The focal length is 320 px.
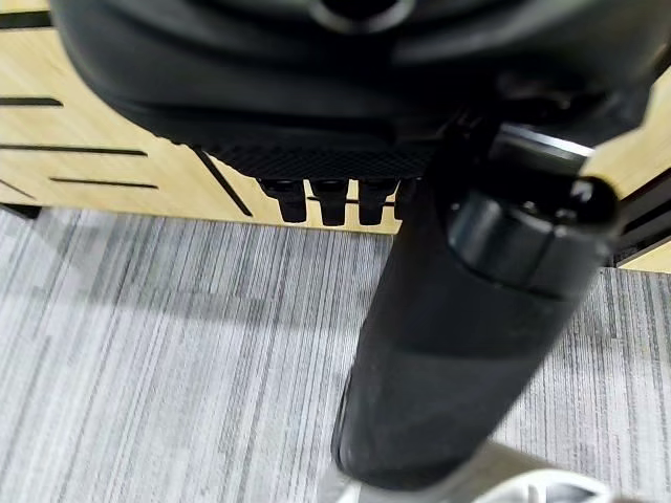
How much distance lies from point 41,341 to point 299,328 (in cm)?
54.5

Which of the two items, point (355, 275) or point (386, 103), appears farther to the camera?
point (355, 275)

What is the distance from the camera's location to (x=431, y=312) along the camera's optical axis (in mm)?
64

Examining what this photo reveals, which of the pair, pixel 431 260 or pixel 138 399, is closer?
pixel 431 260

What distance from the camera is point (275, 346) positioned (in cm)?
62.6

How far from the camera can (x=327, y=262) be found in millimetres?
674

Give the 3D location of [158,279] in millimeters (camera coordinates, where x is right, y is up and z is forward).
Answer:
(-415, -34, 686)

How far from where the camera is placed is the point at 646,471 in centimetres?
51.8

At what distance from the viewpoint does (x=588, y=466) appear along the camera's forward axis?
1.722 ft

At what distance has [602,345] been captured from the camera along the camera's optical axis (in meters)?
0.587

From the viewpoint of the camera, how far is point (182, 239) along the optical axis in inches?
27.99

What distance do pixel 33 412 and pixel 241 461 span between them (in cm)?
43.6

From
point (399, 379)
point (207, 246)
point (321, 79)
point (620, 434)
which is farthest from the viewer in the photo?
point (207, 246)

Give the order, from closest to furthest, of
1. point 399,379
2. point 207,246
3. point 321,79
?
point 321,79 → point 399,379 → point 207,246

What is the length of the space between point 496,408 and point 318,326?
0.574m

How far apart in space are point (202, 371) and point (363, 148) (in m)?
0.667

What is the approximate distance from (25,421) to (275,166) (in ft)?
2.878

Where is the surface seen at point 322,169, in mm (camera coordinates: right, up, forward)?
(-7, 24, 80)

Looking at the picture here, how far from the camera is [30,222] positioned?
0.751 m

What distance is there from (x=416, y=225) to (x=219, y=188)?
52.5 cm

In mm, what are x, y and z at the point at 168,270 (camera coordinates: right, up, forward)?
(-397, -16, 691)

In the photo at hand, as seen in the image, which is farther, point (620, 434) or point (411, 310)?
point (620, 434)

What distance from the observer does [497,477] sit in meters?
0.106
